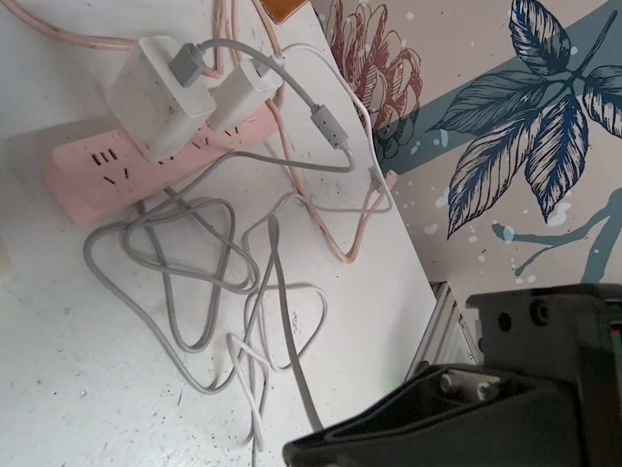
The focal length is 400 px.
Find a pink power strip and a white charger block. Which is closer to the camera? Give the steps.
Pink power strip: at (99, 173), depth: about 26.1 cm
White charger block: at (246, 89), depth: about 32.0 cm
Comparison: 26.1 < 32.0
Closer to the camera: pink power strip
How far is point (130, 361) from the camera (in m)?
0.272
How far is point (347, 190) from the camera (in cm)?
57.1
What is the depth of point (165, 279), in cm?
30.7
